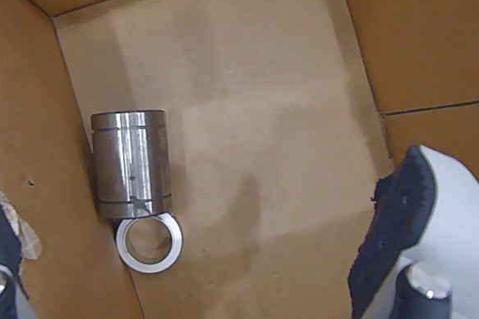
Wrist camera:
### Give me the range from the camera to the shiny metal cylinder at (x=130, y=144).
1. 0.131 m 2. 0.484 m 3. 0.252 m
3

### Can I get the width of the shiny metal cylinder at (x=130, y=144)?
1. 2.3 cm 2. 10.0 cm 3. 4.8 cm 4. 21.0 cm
3

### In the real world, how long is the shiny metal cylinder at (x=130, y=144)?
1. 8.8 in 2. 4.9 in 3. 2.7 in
3

